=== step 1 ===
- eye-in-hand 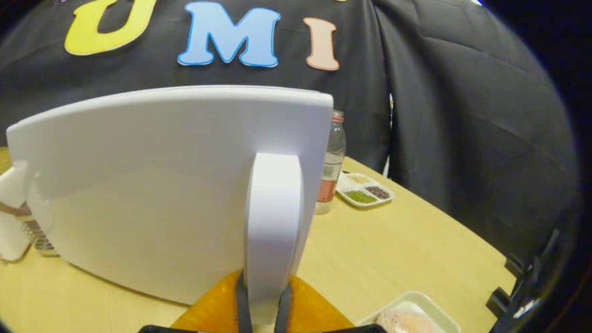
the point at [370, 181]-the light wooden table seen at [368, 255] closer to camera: The light wooden table seen at [368, 255].
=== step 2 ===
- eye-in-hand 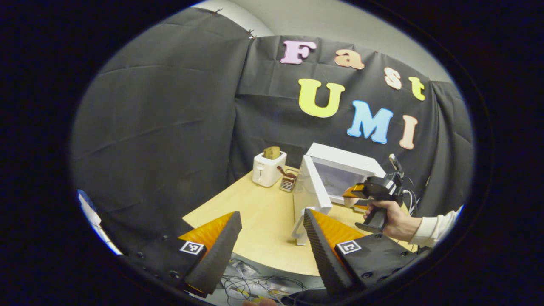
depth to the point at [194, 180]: 82.6 centimetres.
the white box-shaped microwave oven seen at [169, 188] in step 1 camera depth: 10.4 centimetres.
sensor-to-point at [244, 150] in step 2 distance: 117.0 centimetres.
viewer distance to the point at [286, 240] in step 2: 41.8 centimetres.
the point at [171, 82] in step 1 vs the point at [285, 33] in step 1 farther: The point at [285, 33] in step 1.
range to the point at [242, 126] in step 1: 9.7 centimetres.
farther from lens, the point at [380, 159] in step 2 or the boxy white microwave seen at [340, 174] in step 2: The point at [380, 159] in step 2.
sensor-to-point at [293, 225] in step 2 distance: 50.1 centimetres.
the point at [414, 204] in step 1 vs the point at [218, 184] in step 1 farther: The point at [414, 204] in step 1.
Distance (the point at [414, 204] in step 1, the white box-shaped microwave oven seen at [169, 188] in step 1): 61.5 centimetres.
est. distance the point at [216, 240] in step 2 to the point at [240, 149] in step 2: 113.8 centimetres.
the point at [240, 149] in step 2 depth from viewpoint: 118.4 centimetres.
